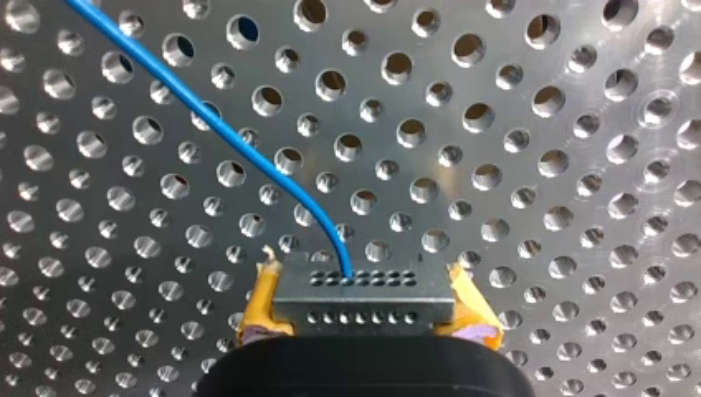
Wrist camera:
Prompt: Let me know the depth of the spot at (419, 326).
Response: I'd say 4.1 inches.

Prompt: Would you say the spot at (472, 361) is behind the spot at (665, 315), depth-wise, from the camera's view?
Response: No

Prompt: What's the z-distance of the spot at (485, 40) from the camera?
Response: 5.5 inches, roughly.

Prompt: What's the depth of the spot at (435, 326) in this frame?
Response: Looks like 4.1 inches.

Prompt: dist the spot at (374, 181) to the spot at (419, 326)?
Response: roughly 2.6 inches

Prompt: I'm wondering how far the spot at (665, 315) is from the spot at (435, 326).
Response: 4.9 inches or so.

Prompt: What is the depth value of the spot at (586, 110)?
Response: 5.8 inches or so.

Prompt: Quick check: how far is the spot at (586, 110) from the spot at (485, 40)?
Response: Somewhere around 1.5 inches.

